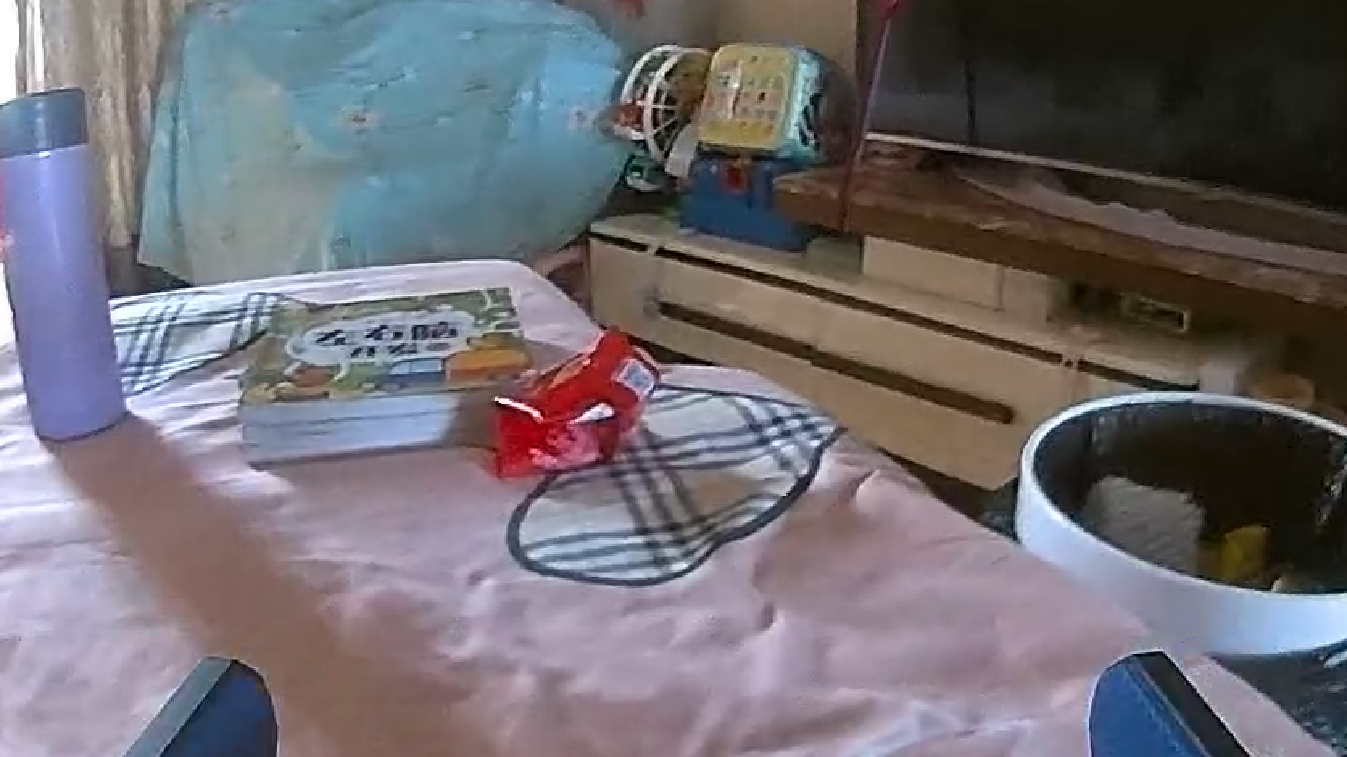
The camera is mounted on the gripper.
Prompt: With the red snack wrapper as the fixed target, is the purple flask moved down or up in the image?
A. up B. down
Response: B

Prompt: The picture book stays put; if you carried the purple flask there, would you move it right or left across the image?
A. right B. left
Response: A

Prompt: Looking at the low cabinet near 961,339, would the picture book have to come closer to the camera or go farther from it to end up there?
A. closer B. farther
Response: B

